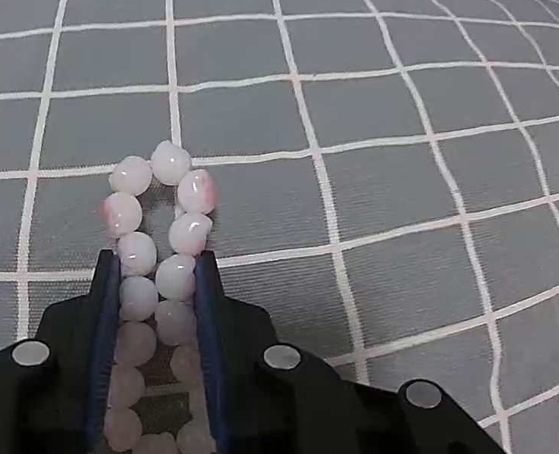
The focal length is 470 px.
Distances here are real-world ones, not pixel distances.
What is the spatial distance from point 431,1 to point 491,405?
0.649ft

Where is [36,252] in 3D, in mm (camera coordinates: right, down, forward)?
(-73, 9, 128)

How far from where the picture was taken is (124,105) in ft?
0.522

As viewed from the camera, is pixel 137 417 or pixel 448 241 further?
pixel 448 241

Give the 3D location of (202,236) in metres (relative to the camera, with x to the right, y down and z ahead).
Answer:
(-0.019, 0.003, 0.117)

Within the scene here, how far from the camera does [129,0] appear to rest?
7.28 inches

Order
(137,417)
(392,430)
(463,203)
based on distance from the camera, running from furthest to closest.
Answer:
1. (463,203)
2. (137,417)
3. (392,430)

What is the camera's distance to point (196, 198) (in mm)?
134

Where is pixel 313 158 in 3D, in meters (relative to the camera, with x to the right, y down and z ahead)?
(0.012, -0.024, 0.163)

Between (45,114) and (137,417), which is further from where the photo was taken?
(45,114)

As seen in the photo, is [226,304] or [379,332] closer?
[226,304]

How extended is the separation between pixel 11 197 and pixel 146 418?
8.3 cm

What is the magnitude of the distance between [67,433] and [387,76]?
0.578ft

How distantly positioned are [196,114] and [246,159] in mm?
26

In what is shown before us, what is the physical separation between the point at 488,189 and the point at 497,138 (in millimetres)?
28

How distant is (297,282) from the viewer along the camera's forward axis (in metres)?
0.143

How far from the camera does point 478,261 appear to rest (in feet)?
0.512

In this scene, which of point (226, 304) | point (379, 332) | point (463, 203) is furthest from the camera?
point (463, 203)

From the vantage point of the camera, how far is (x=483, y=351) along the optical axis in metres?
0.145

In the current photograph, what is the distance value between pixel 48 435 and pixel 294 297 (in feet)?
0.293

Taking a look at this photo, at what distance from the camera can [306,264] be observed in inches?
5.75

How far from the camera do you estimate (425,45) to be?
20.3cm

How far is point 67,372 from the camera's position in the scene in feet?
0.236
